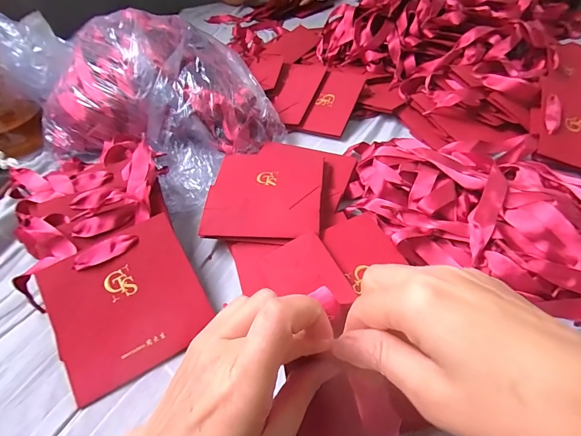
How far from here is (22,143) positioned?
56.0 centimetres

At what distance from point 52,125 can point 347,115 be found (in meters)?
0.479

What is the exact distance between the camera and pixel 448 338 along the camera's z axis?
0.133 metres

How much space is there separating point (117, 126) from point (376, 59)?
0.473 metres

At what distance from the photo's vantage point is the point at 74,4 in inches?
42.19

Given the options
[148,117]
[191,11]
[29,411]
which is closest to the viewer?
[29,411]

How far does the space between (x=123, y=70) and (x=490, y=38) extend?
577mm

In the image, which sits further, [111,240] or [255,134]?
[255,134]

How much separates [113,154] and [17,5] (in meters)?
0.769

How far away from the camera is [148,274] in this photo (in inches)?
13.63

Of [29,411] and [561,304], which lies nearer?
[29,411]

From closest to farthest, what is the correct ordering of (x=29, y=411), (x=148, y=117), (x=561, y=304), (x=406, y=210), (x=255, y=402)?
1. (x=255, y=402)
2. (x=29, y=411)
3. (x=561, y=304)
4. (x=406, y=210)
5. (x=148, y=117)

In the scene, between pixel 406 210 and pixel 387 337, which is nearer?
pixel 387 337

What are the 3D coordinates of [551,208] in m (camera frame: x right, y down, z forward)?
(0.262, -0.010, 0.356)

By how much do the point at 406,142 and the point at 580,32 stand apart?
0.624 meters

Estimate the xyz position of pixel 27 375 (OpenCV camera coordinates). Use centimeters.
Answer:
(-25.2, 15.0, 31.6)

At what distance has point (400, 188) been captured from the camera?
0.418m

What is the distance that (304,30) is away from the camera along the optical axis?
0.773 m

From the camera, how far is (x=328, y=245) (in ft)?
1.207

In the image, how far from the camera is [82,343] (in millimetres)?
322

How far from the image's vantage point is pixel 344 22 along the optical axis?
669 millimetres

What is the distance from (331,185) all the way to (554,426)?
1.135 feet

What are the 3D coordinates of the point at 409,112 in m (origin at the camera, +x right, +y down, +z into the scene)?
(0.192, -0.172, 0.562)
